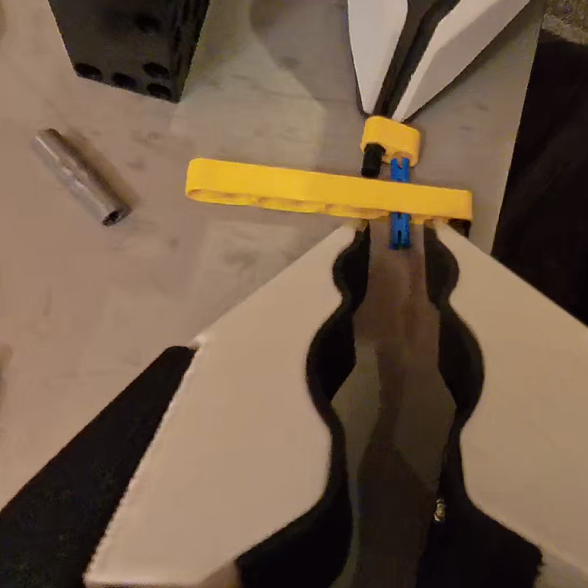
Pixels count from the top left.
Is the spot at pixel (x=298, y=478) farther from the camera than the spot at pixel (x=8, y=35), or is it the other way around?
(A) the spot at pixel (x=298, y=478)
(B) the spot at pixel (x=8, y=35)
Answer:
B
The grey pin near (x=80, y=175) and the long yellow beam near (x=305, y=187): distance?
(A) 1.1 inches
(B) 1.9 inches
Answer:
B
How far is the long yellow beam near (x=305, y=187) from me, looking through this camera?
(A) 2.8 inches
(B) 12.2 inches
(C) 5.9 inches
Answer:
C
